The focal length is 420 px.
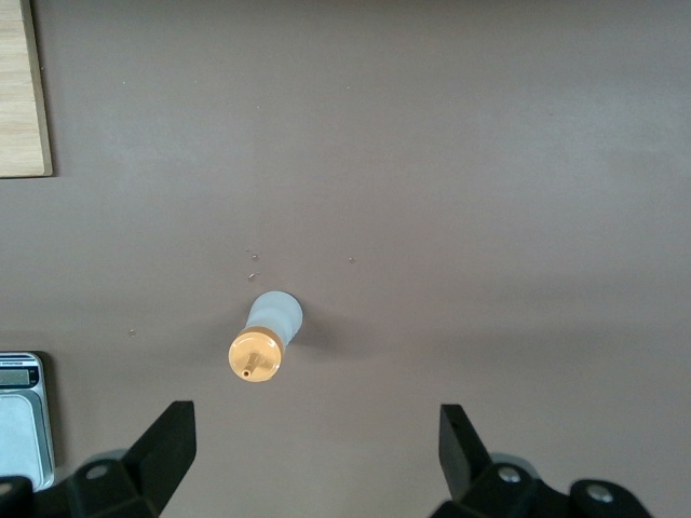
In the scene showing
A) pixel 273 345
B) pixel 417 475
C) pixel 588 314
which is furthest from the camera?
pixel 417 475

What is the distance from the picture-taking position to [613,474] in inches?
23.86

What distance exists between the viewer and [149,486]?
0.382 ft

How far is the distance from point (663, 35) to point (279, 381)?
0.674 m

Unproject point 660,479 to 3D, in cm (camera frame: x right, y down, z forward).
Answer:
(45.5, 32.0, 60.6)

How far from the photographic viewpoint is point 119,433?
23.85 inches

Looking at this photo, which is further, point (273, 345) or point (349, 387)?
point (349, 387)

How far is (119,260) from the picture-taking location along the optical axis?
569mm

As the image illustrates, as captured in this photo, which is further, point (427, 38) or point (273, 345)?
point (427, 38)

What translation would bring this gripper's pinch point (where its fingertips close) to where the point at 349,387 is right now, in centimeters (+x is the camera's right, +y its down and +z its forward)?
(1.2, 12.0, 42.8)

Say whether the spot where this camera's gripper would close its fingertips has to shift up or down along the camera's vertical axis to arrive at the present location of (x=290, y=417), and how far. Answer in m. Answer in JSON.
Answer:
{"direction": "down", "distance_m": 0.165}

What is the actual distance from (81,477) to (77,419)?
62.6 centimetres

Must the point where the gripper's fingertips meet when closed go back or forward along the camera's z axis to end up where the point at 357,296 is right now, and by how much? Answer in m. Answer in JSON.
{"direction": "forward", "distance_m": 0.408}

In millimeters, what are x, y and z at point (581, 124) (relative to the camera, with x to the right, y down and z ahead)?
(302, -177, 536)

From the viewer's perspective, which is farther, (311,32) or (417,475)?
(417,475)

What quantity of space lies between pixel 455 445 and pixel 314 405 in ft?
1.643

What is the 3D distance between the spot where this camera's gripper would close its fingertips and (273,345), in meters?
0.257

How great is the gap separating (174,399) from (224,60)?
0.469m

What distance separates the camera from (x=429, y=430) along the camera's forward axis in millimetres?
599

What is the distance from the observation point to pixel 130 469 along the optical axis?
0.113 metres

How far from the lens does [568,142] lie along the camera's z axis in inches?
21.25

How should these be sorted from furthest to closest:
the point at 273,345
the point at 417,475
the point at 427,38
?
the point at 417,475
the point at 427,38
the point at 273,345

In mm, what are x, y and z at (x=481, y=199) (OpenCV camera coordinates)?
(175, -82, 551)

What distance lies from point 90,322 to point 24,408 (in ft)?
0.461

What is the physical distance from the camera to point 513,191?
21.63 inches

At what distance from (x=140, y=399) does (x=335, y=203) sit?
0.397 meters

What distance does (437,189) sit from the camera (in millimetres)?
550
